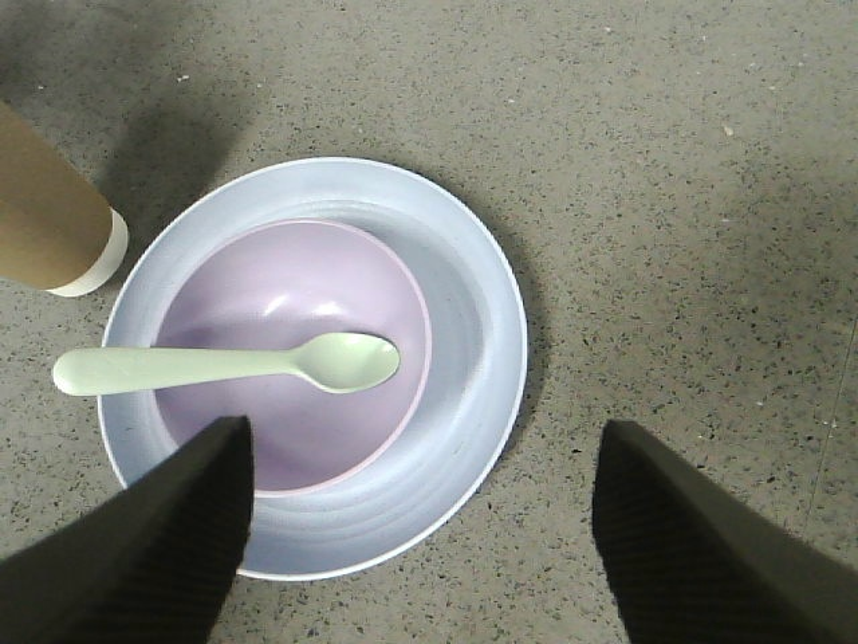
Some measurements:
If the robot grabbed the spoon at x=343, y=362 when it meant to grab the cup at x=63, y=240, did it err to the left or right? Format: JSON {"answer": "right"}
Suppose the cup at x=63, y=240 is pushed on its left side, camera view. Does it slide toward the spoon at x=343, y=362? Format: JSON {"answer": "yes"}
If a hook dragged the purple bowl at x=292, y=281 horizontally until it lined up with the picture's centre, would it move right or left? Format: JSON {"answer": "right"}
